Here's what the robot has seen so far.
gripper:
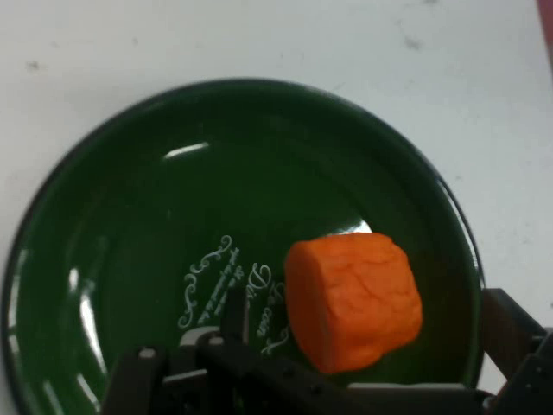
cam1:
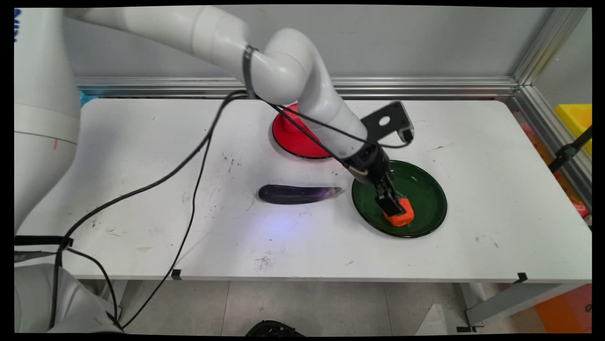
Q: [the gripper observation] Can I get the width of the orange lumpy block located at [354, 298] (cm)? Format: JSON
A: {"estimate_cm": 6.4}
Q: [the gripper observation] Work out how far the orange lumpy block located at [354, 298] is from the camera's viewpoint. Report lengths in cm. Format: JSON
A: {"estimate_cm": 21.9}
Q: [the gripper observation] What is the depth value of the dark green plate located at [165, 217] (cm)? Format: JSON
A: {"estimate_cm": 28.1}
